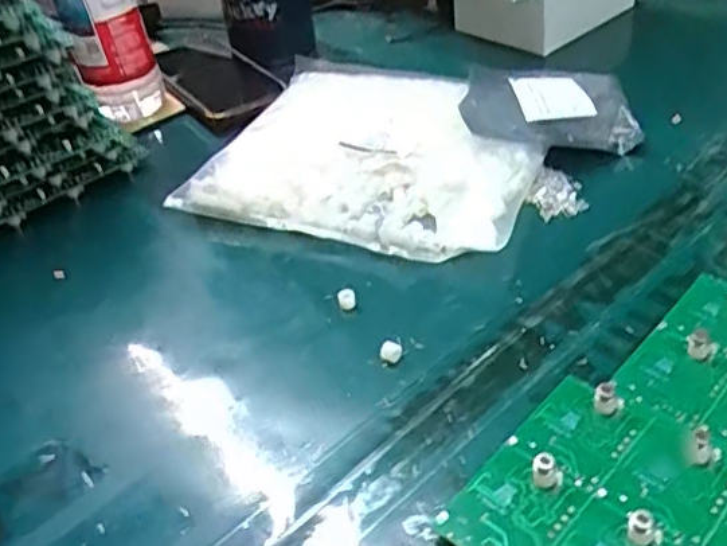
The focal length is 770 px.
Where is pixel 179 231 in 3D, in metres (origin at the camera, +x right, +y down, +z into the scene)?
(-0.129, -0.029, 0.544)

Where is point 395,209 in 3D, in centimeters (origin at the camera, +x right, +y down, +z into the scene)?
(2.1, -4.2, 50.1)

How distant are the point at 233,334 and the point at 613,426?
21.4 centimetres

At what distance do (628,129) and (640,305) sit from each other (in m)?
0.182

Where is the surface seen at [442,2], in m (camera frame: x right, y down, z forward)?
(0.085, -0.289, 0.816)

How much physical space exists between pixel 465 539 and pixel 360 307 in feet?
0.552

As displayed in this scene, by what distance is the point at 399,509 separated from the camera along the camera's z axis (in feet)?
1.112

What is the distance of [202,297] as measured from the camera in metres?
0.469

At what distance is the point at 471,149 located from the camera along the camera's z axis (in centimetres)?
52.7

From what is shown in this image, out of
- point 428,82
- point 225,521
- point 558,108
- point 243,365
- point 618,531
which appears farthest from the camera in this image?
point 428,82

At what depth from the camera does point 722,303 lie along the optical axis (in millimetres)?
398

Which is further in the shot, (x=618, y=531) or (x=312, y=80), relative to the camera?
(x=312, y=80)

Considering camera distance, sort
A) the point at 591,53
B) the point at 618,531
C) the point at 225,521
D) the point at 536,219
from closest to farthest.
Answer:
the point at 618,531, the point at 225,521, the point at 536,219, the point at 591,53

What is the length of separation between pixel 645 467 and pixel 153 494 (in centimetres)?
22.4

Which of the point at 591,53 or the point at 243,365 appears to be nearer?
the point at 243,365

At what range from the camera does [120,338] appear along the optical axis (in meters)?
0.453

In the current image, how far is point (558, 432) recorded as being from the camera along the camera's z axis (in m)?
0.349

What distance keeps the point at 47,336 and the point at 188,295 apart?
84mm

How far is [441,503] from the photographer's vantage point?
336 millimetres

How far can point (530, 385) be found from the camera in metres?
0.384

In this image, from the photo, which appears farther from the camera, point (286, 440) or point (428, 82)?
point (428, 82)

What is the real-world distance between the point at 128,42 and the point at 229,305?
334 mm

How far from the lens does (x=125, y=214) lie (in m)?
0.552
